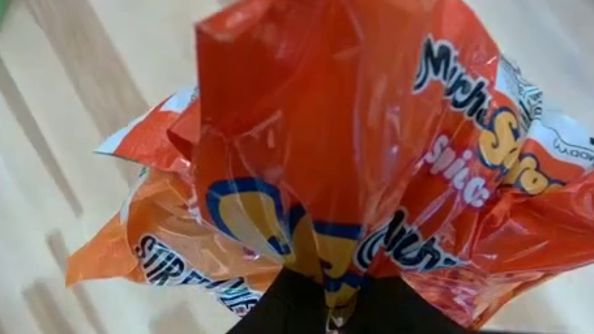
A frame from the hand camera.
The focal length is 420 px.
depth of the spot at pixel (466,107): 85 millimeters
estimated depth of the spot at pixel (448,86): 81 millimeters
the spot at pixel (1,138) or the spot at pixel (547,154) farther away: the spot at pixel (1,138)
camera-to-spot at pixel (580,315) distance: 273 millimeters
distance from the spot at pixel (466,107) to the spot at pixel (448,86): 7 millimeters
